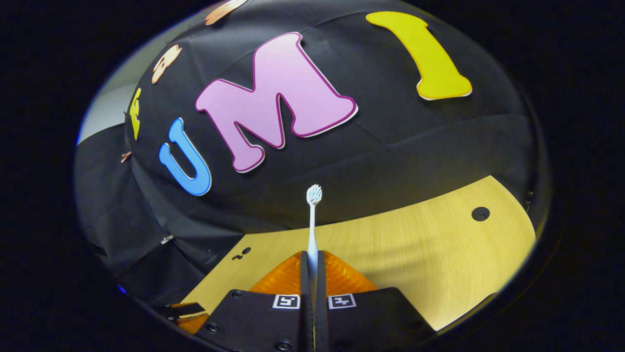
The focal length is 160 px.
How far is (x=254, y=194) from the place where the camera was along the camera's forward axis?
0.487 m

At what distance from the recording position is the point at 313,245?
0.133 meters

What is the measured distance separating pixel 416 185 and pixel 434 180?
5.6 cm

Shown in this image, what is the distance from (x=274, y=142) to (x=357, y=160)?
198 millimetres

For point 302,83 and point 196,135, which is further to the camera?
point 196,135

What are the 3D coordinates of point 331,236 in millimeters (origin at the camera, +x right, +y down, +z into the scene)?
(60, 217, 474)

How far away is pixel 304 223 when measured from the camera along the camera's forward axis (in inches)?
21.72

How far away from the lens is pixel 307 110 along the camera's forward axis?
31.0cm

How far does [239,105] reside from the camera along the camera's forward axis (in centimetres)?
32.0

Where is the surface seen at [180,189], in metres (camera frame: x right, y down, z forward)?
(-0.619, 0.064, 0.564)

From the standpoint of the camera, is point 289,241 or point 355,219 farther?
point 289,241

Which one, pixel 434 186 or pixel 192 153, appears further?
pixel 192 153

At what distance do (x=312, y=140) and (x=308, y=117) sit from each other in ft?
0.195

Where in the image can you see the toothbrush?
[312,221]

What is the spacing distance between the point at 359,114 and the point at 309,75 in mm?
137

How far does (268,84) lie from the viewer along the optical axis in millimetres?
287

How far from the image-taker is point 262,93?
299 millimetres

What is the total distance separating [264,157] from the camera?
39.2cm
